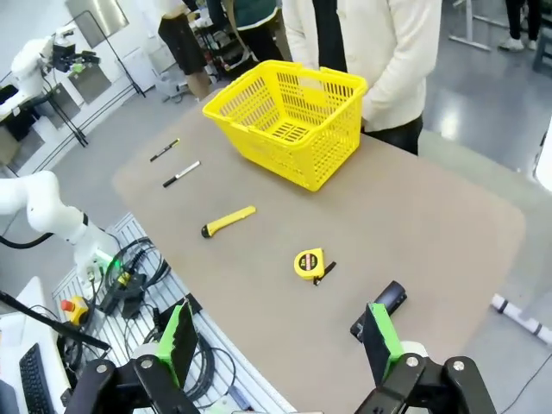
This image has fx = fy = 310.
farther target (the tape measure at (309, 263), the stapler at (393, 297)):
the tape measure
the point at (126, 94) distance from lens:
389 cm
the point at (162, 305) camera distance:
85 cm
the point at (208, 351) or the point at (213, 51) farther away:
the point at (213, 51)
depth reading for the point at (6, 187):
64 cm
